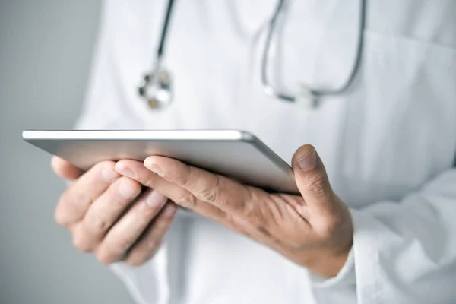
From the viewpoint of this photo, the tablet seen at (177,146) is 20.5 inches away.
